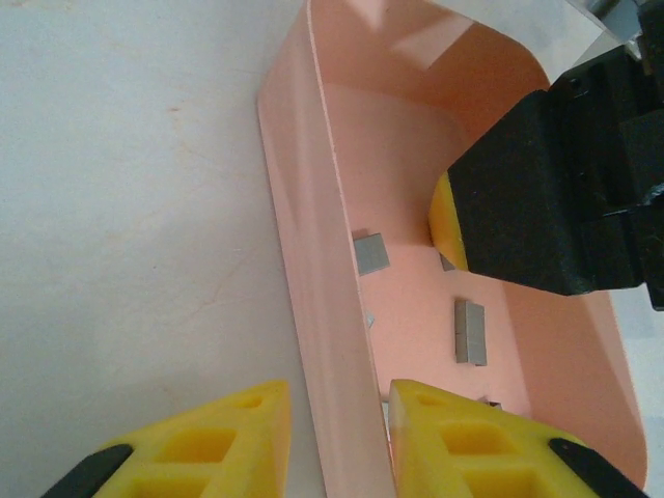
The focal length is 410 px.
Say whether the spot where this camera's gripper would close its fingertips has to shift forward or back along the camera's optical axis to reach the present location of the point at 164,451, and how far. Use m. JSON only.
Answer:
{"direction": "back", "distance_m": 0.030}

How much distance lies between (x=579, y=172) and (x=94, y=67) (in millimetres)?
135

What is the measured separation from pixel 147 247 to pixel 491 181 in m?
0.102

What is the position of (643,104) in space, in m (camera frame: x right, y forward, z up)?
(0.075, 0.098, 0.035)

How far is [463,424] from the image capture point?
7.0cm

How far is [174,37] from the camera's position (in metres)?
0.124

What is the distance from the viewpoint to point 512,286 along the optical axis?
18.7cm

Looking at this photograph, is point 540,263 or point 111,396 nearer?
point 111,396

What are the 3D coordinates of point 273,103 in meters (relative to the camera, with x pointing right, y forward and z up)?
(-0.018, 0.122, 0.043)

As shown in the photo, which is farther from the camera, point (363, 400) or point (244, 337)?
point (244, 337)

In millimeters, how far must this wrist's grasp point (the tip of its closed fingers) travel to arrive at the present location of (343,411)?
11

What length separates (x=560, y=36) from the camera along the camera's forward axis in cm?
32.0

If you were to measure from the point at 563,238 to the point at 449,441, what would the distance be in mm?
68

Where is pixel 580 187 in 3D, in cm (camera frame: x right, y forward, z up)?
(6.8, 11.1, 1.7)

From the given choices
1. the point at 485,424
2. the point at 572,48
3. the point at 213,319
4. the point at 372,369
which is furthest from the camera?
the point at 572,48

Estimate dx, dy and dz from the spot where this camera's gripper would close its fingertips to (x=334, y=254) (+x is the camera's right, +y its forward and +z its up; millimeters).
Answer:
(-1, 6, 33)

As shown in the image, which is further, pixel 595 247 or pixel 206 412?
pixel 595 247

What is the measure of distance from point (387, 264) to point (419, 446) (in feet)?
0.290

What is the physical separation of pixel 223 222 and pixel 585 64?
0.109 metres

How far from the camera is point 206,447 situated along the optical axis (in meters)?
0.072

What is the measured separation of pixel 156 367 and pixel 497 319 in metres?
0.144

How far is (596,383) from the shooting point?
0.161 meters

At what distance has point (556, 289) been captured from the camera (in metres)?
0.113

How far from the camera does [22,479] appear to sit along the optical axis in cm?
8.3

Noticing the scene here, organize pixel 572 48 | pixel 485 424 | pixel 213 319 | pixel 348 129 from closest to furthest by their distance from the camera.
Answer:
pixel 485 424 → pixel 213 319 → pixel 348 129 → pixel 572 48

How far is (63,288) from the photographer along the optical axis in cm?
9.4

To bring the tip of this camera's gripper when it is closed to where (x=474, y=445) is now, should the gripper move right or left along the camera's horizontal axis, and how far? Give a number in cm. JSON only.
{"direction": "right", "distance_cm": 2.4}
